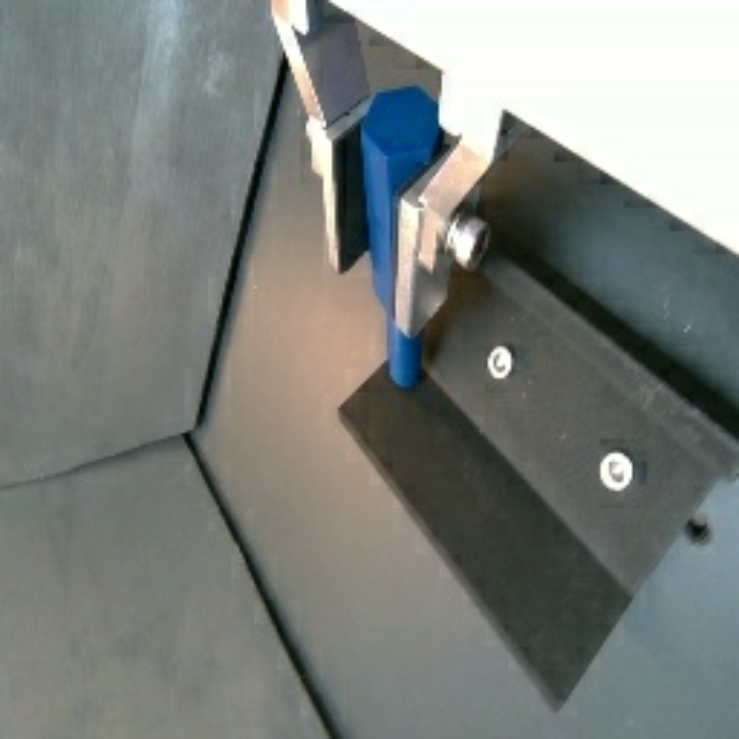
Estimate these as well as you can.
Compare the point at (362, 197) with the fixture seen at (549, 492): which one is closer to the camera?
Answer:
the point at (362, 197)
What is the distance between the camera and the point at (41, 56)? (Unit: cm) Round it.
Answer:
28 cm
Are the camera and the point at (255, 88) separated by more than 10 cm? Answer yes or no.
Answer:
yes
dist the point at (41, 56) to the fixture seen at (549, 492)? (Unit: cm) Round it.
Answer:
35 cm
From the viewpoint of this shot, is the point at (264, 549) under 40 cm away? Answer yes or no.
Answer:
yes
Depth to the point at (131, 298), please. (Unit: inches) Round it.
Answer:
13 in
